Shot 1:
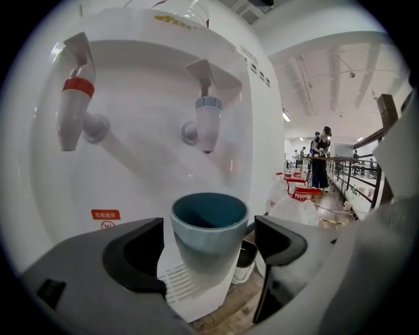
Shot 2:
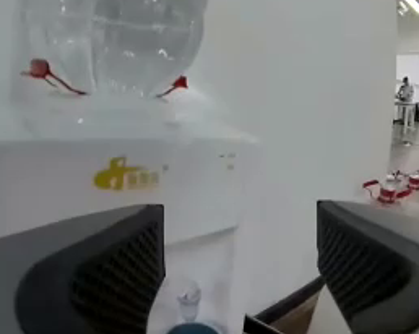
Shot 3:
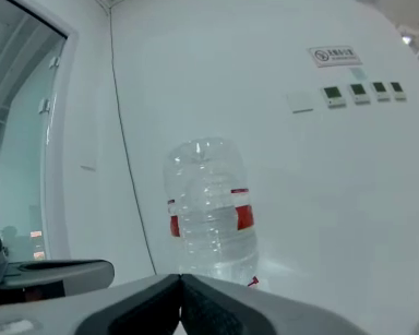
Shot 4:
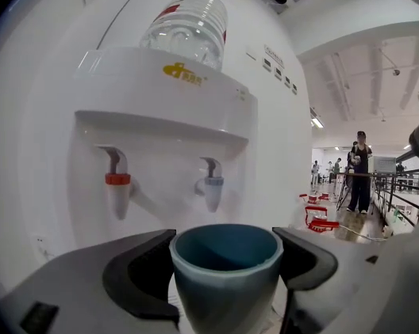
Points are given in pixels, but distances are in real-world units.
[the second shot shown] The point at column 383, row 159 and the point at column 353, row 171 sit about 36.3 centimetres from each other.
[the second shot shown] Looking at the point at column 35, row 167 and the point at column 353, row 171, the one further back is the point at column 353, row 171.
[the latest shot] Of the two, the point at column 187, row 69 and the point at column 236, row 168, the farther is the point at column 236, row 168.
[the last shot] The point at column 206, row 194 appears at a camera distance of 15.5 centimetres.
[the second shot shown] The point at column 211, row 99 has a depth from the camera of 56.1 centimetres.
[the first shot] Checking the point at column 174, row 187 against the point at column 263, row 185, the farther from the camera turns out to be the point at column 263, row 185.
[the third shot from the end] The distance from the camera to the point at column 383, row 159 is 117.9 centimetres.
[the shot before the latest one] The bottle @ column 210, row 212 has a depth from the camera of 39.8 centimetres.
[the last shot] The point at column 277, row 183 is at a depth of 70.9 centimetres.
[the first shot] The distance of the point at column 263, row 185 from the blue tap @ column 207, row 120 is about 85.3 centimetres.
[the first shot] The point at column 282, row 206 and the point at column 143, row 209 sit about 51.6 centimetres from each other.
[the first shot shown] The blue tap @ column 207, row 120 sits 8.2 centimetres from the camera.
